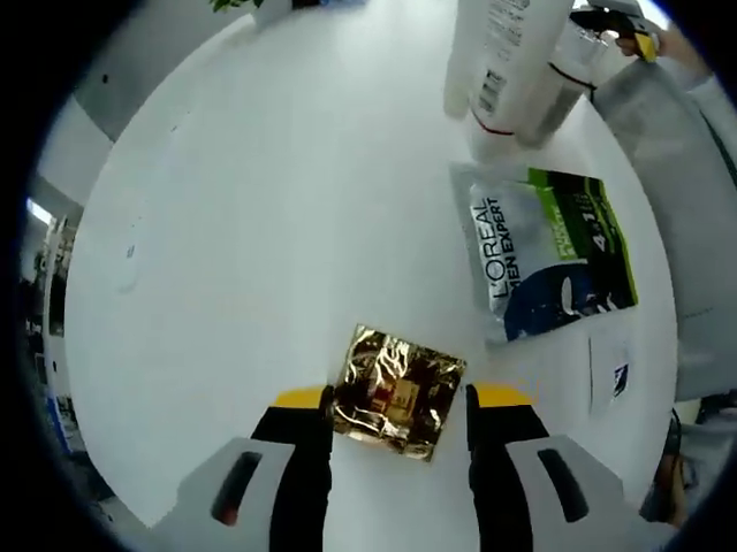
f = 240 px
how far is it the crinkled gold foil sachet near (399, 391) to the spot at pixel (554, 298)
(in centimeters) 10.7 centimeters
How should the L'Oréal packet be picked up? Grip it gently by an edge so the soft pouch isn't squashed or torn.
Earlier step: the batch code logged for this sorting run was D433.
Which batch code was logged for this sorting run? It was D433.
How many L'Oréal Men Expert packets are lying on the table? Just one.
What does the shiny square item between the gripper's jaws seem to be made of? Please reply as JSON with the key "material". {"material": "foil"}
